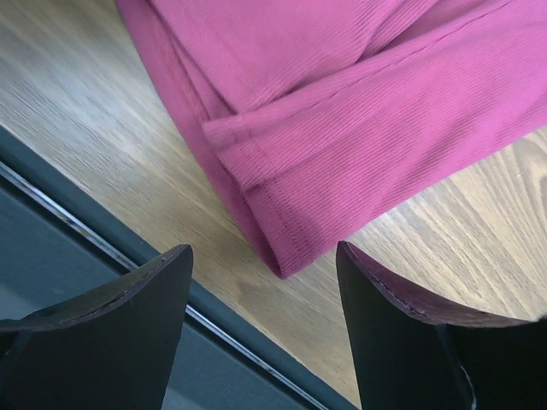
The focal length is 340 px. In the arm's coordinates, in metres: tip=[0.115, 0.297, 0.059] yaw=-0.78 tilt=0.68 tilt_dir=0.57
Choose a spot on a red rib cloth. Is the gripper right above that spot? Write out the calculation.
Red rib cloth: at (320, 111)
Spot straight below the gripper: (255, 232)
Gap right in the image ≈ 0.035 m
Gap up in the image ≈ 0.061 m
Image right, in the arm's axes = (cos(yaw), sin(yaw)) = (cos(-0.78), sin(-0.78)) = (0.711, -0.703)
Image up, in the arm's axes = (-sin(yaw), cos(yaw)) = (0.703, 0.711)
Move = gap right * image right + gap up * image up = 0.035 * (0.711, -0.703) + 0.061 * (0.703, 0.711) = (0.068, 0.019) m
Goal = tip + move = (0.115, 0.297) + (0.068, 0.019) = (0.183, 0.316) m
Distance to move = sqrt(0.068^2 + 0.019^2) = 0.071 m
Lined up (within 0.02 m)? 0.071 >= 0.02, so no
